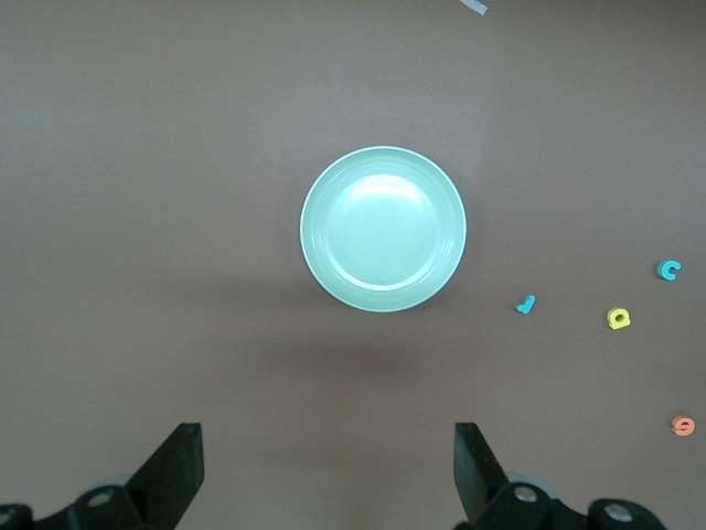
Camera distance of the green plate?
52.8 centimetres

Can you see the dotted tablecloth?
no

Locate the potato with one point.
I don't see a potato.

